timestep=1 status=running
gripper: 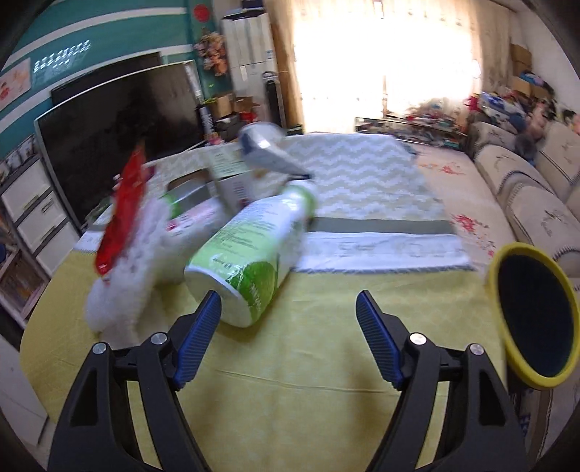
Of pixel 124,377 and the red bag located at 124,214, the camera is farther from the red bag located at 124,214.
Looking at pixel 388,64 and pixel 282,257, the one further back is pixel 388,64.
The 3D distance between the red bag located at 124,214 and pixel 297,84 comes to 295.8 cm.
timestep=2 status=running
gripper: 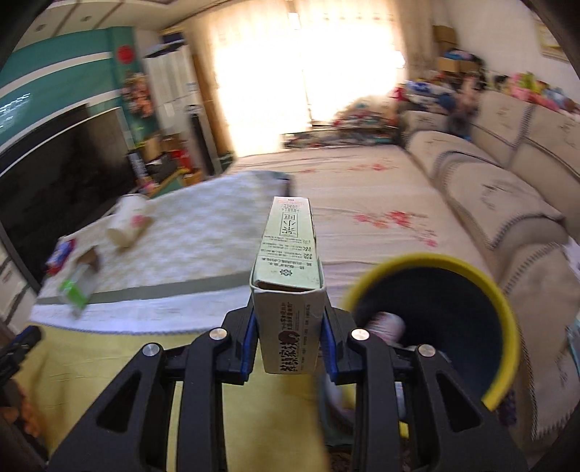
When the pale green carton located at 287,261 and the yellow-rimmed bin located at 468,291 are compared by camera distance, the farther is the yellow-rimmed bin.
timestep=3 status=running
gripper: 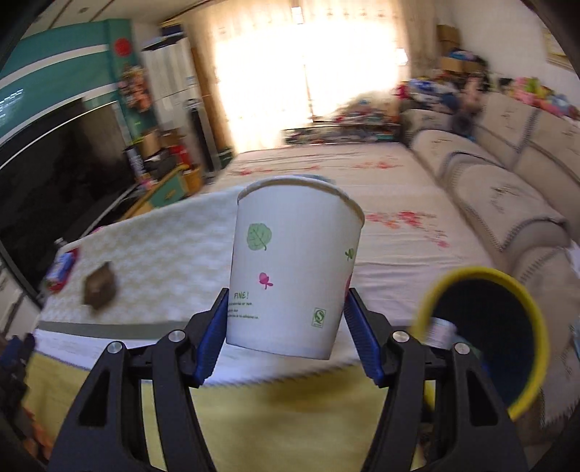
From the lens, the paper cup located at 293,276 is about 8.8 cm away.
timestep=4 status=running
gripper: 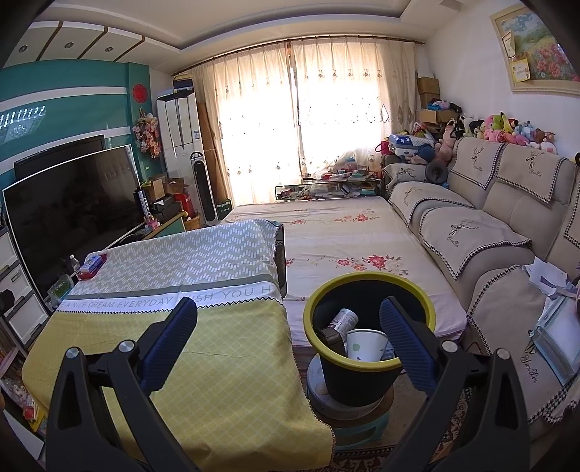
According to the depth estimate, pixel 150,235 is 176.3 cm from the camera.
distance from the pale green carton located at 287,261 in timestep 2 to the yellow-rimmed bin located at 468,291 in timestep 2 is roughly 28.8 cm
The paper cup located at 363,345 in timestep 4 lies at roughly 33.2 cm from the camera.
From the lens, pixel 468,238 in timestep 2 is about 85.8 cm away.
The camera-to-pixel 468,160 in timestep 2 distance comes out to 97.5 cm.
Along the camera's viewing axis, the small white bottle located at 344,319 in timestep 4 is 42.5 cm out.
